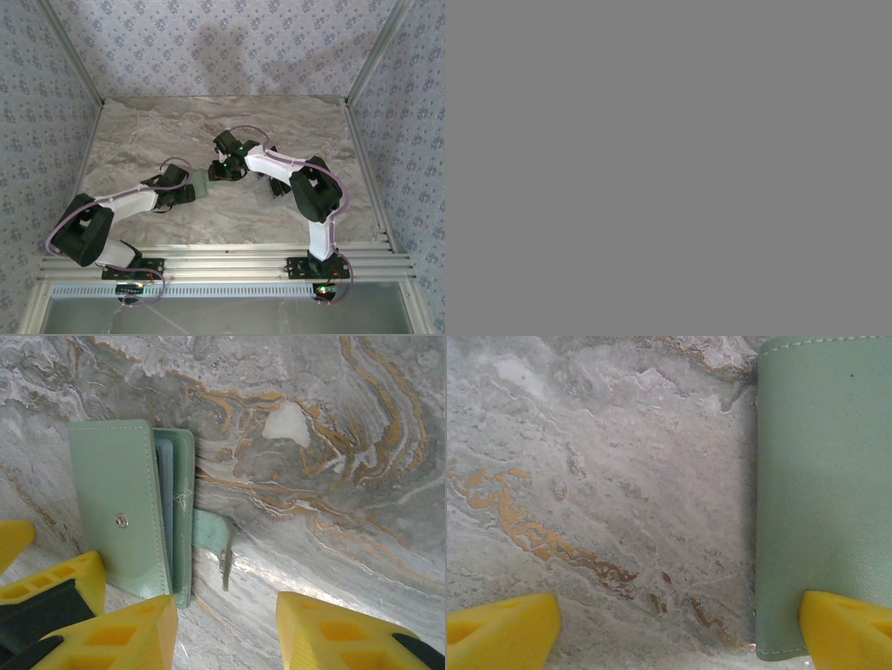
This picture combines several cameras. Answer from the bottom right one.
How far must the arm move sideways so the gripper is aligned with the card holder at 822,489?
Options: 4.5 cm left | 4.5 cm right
4.5 cm right
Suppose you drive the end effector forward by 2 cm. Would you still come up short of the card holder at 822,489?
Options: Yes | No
No
